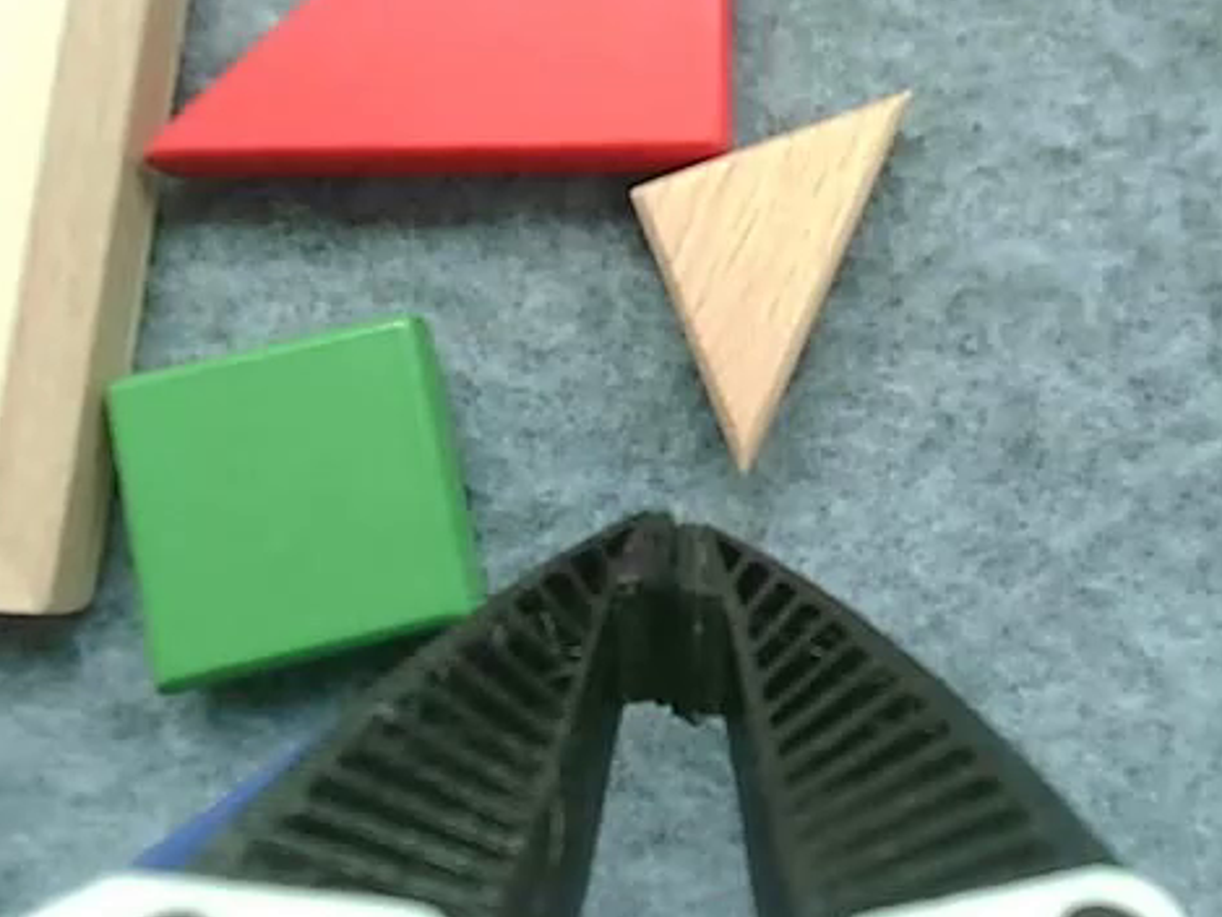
(1) Need depth of the plain wood triangle @ (754, 225) from the camera. No need to be exact.
Solution: ~5 inches
(2) distance camera the red triangle @ (532, 22)
No need to be exact.
Solution: ~5 inches
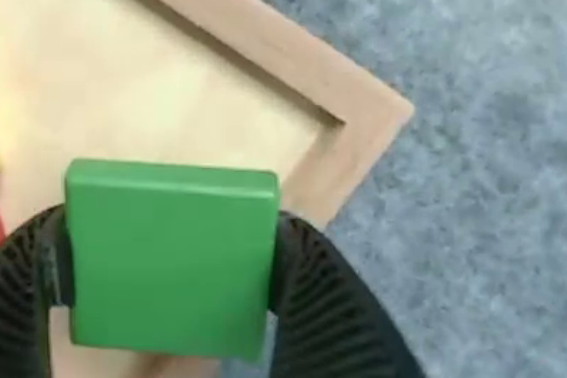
(3) Need depth of the green square block from the camera. No need to be exact.
Solution: ~4 inches
(4) distance camera the square wooden tray
No need to be exact.
Solution: ~5 inches
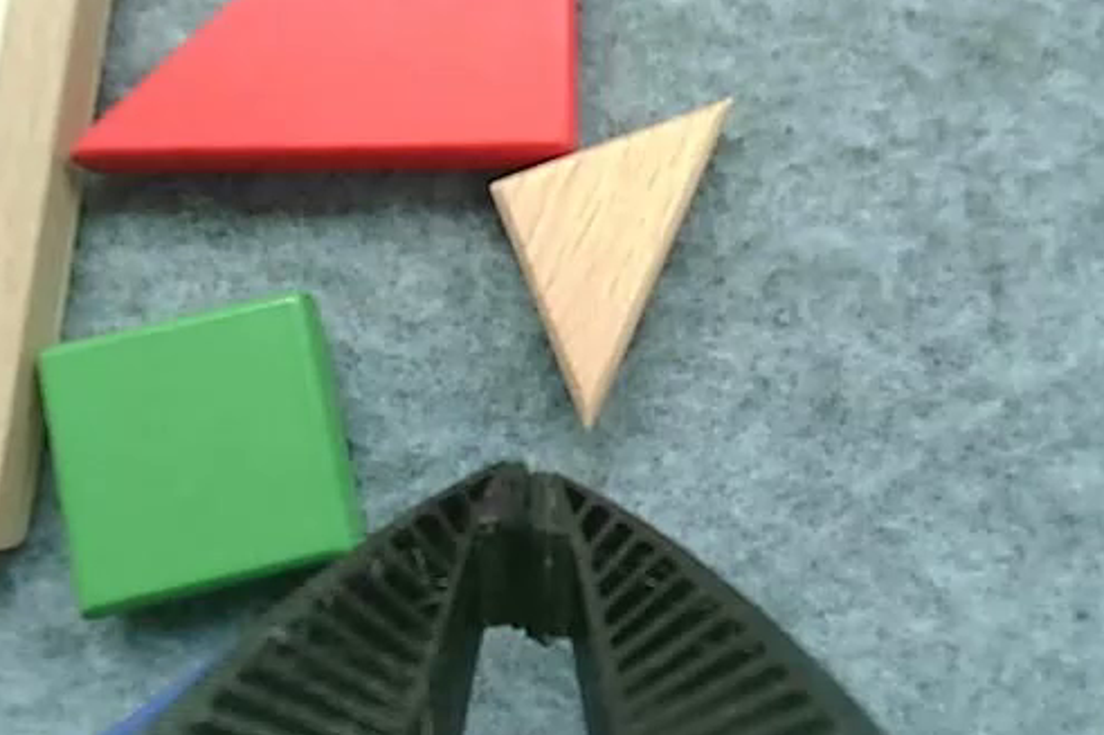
(5) Need depth of the wooden triangle @ (596, 214) from the camera. No need to be exact.
Solution: ~5 inches
(6) distance camera the green square
No need to be exact.
Solution: ~5 inches
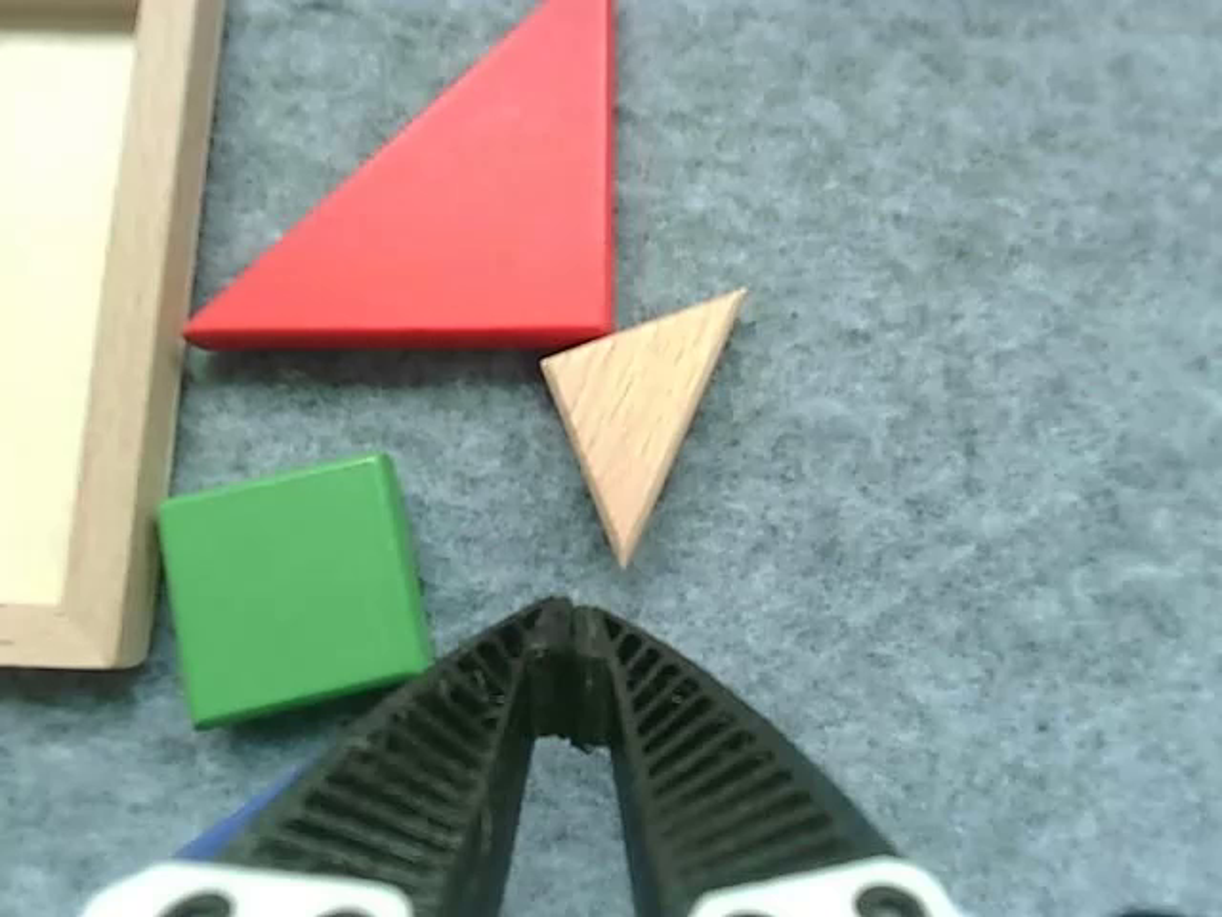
(7) Need depth of the red triangle @ (468, 237) from the camera. No need to be exact.
Solution: ~5 inches
(8) distance camera the green square
No need to be exact.
Solution: ~5 inches
